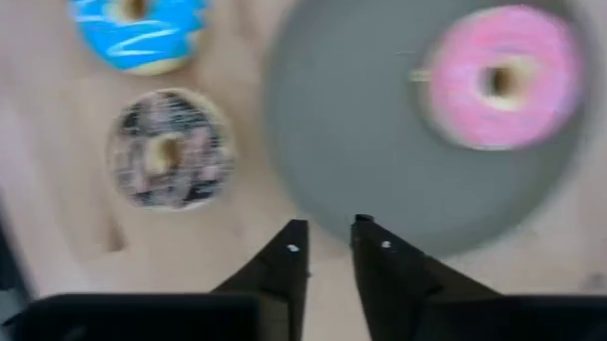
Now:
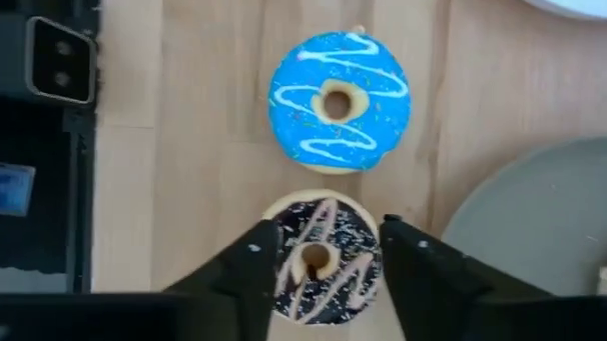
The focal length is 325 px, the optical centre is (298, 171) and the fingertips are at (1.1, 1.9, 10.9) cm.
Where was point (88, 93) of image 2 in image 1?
out of view
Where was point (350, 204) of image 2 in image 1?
[176, 91]
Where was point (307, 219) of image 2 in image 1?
[141, 116]
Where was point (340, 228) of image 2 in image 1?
[171, 114]
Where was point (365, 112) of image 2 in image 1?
[155, 3]
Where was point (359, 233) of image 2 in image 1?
[188, 112]
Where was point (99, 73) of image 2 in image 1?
out of view
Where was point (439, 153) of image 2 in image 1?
[252, 22]
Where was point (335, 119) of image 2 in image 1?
[137, 19]
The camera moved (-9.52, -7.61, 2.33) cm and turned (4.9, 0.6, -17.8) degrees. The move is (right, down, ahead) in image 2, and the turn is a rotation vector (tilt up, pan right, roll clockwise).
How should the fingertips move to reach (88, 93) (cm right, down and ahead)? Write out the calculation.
In image 1: out of view, so can't triangulate
Depth ≈ 21.0 cm
Right of the camera = (x - centre x) · depth / focal length = (88 - 298) · 21.0 / 325 = -13.6 cm
Down from the camera = (y - centre y) · depth / focal length = (93 - 171) · 21.0 / 325 = -5.0 cm
Offset = (right, down, depth) - fingertips = (-13.6, -5.0, 21.0) - (1.1, 1.9, 10.9) = (-14.7, -6.9, 10.1) cm
If I closed now, would that point be between the fingertips? no
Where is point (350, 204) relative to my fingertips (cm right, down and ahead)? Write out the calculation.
In image 1: (176, 91)
Lens distortion: small
Without the rotation = (176, 91) rotated by (-4.9, -0.6, 17.8) degrees = (200, 86)
Parallax in x = 200 - 350 = -150 px
Pixels from centre = 200 - 298 = -98 px
Depth = (focal length · move right - pixels from centre · move ahead) / parallax = (325 · (-9.52) - (-98) · 2.33) / (-150) = (-3094 - (-228.34)) / (-150) = -2865.66 / (-150) = 19.1 cm
Right of the camera = (x - centre x) · depth / focal length = (350 - 298) · 19.1 / 325 = 3.1 cm
Down from the camera = (y - centre y) · depth / focal length = (204 - 171) · 19.1 / 325 = 1.9 cm
Offset = (right, down, depth) - fingertips = (3.1, 1.9, 19.1) - (1.1, 1.9, 10.9) = (2.0, 0.0, 8.2) cm
If I closed now, would that point be between the fingertips? no
